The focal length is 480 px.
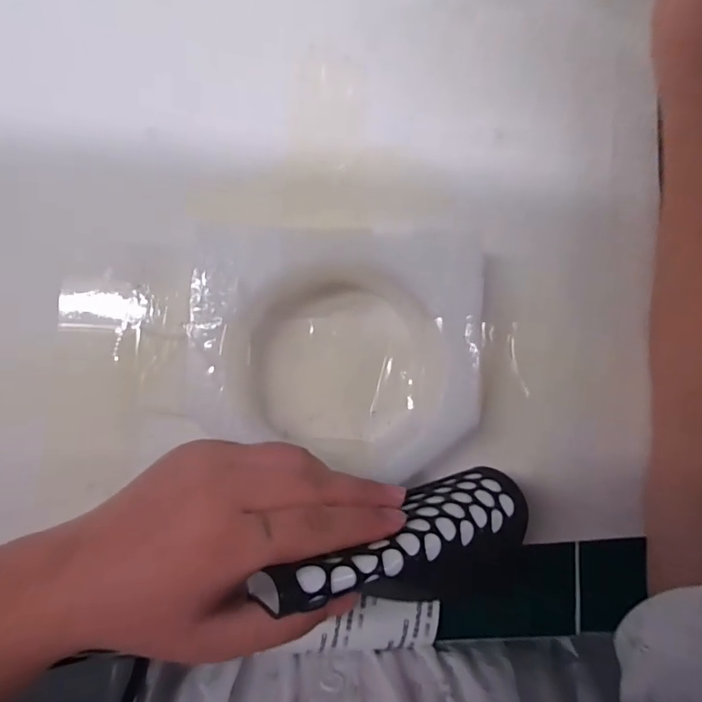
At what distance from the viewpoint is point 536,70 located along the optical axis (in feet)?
1.01

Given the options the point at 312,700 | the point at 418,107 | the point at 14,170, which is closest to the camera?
the point at 312,700

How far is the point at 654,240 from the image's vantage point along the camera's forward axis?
0.30 meters

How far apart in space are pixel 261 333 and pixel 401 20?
212 mm

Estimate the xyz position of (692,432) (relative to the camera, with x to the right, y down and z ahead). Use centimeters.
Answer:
(18.7, 4.5, 26.4)

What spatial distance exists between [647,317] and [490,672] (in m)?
0.22

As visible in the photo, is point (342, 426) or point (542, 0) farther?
point (542, 0)

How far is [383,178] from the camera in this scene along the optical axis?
0.28m

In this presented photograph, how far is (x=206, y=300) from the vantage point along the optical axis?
234mm

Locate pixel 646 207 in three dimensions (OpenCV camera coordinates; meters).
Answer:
(0.184, -0.090, 0.302)

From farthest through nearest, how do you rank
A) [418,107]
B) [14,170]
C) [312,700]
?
[14,170]
[418,107]
[312,700]

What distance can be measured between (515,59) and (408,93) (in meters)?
0.07

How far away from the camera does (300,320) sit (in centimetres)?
27.3

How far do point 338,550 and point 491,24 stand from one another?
319mm

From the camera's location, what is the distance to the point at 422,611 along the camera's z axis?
26.5 centimetres

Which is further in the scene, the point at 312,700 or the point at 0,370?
the point at 0,370

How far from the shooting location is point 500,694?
0.22m

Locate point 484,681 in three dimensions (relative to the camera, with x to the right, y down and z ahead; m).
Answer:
(0.063, 0.157, 0.229)

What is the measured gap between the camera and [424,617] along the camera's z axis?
0.866ft

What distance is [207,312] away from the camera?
23.3 centimetres

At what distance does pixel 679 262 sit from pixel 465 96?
0.17m

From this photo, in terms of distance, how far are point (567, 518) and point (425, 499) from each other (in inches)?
4.22

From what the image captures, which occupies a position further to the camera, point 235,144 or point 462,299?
point 235,144
